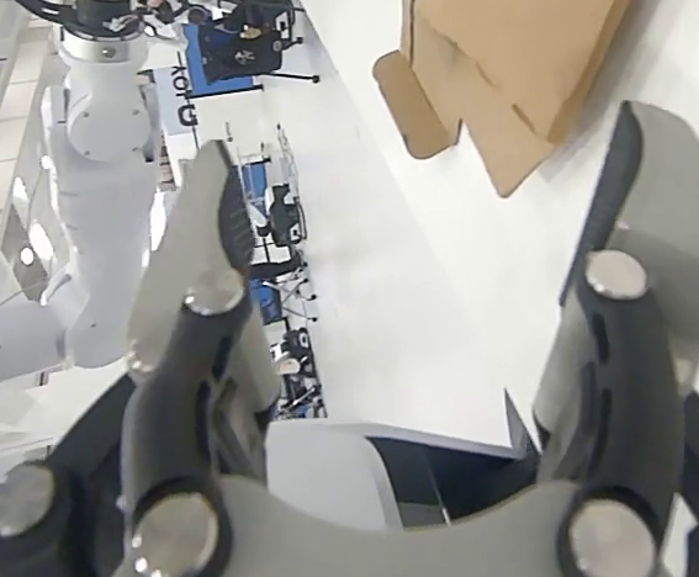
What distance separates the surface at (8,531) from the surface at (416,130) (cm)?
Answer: 23.3 centimetres
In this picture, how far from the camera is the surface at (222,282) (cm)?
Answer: 9.0 centimetres
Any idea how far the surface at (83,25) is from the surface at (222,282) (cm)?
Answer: 53.7 centimetres
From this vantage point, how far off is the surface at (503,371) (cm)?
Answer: 28.1 centimetres
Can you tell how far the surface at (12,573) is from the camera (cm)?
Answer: 7.4 centimetres
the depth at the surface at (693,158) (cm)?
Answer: 8.7 centimetres
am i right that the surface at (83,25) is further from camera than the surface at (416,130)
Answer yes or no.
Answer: yes
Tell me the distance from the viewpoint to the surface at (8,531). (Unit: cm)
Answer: 7.6 centimetres
